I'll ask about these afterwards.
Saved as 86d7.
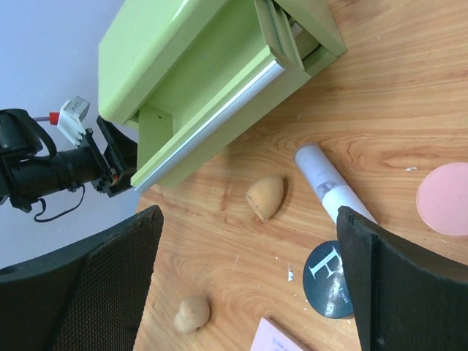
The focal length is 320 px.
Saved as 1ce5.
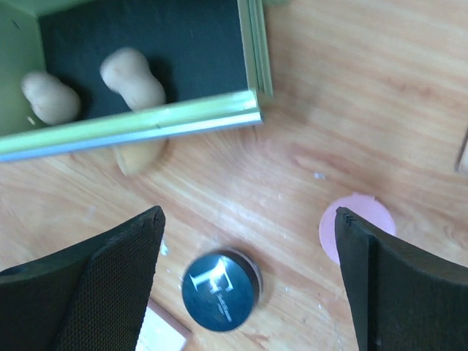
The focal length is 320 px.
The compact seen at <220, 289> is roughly 68 mm across.
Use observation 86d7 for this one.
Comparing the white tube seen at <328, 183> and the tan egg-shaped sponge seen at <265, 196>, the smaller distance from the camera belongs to the white tube.
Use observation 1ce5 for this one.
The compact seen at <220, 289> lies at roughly 249 mm from the camera.
